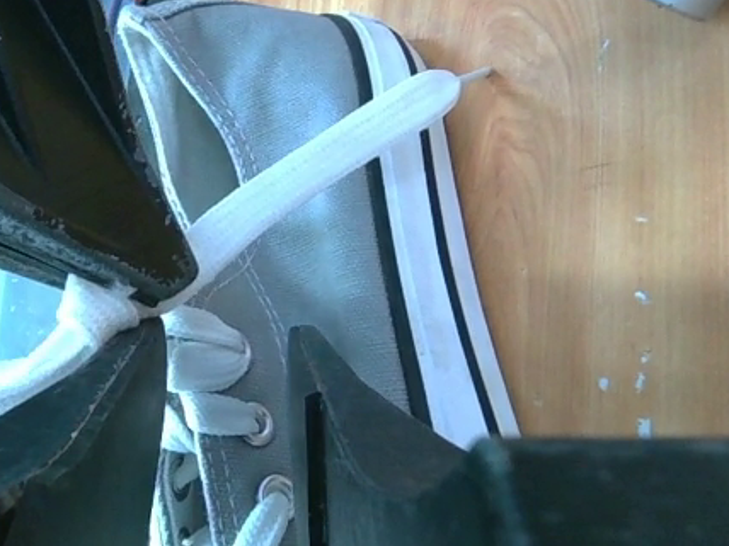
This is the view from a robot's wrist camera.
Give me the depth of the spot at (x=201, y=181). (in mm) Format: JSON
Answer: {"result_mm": 188}
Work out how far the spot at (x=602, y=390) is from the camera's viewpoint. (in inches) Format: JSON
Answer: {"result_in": 5.9}
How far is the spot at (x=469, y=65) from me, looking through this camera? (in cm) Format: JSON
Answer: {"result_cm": 19.4}
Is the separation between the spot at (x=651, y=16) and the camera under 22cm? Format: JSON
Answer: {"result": true}
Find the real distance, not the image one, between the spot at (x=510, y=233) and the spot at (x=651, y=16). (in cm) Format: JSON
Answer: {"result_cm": 5.3}
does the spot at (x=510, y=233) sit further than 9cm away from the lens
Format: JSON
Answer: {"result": true}
